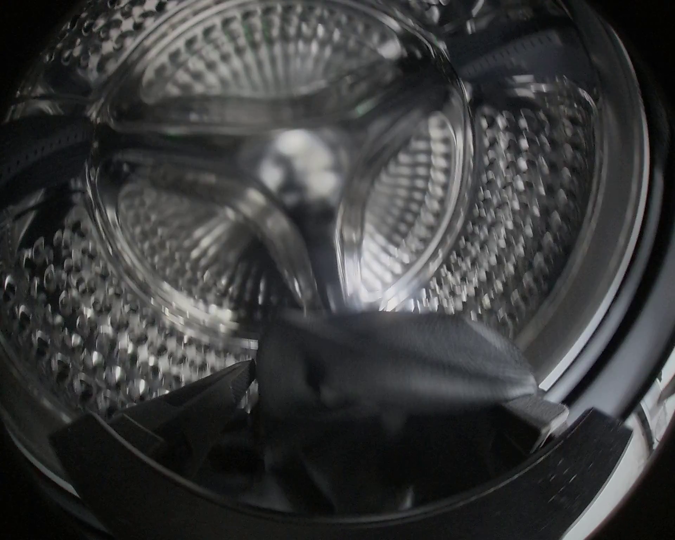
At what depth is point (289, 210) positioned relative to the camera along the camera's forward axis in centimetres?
18.2

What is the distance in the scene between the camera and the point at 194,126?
0.391ft

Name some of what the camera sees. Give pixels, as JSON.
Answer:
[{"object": "drum", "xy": [212, 212]}]

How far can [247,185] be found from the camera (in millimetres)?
155

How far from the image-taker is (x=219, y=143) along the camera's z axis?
5.31 inches

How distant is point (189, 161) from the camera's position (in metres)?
0.134

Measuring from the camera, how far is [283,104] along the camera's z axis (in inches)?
5.15
